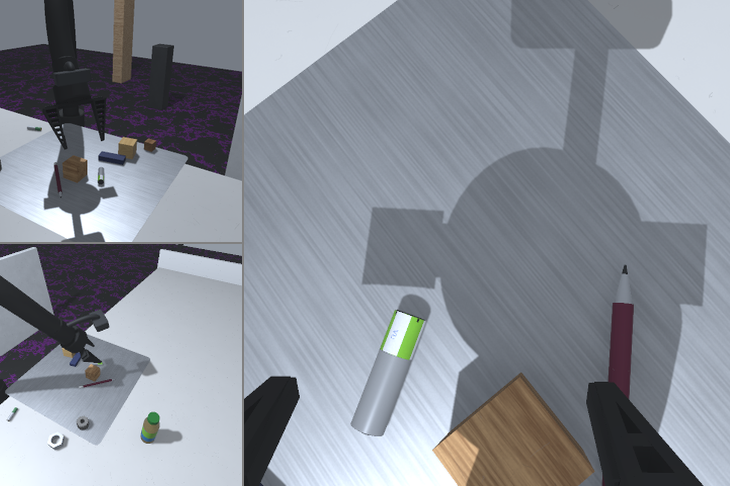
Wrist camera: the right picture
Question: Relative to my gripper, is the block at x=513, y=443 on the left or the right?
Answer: From what I can see, right.

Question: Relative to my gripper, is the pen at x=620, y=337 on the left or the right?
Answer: From what I can see, right.

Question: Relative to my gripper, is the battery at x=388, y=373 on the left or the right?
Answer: From what I can see, left.

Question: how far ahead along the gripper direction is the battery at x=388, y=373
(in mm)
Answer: About 63 mm, forward only.

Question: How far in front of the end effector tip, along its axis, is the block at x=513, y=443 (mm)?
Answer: 27 mm from the fingertips.

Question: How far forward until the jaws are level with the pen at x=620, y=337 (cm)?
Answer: Estimated 7.1 cm.

